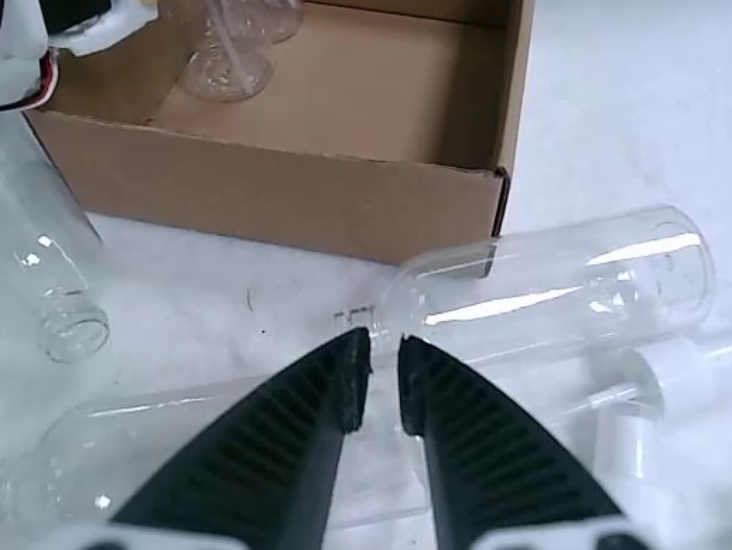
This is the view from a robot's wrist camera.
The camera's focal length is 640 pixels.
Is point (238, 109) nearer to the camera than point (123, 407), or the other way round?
Point (123, 407).
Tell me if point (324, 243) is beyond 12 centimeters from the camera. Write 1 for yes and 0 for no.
1
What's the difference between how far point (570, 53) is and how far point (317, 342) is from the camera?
9 centimeters.
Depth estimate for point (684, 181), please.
25 centimeters.
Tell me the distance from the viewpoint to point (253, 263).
23 centimeters.
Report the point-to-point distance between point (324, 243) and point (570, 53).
16 centimeters.
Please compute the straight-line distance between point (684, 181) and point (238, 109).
19 centimeters.
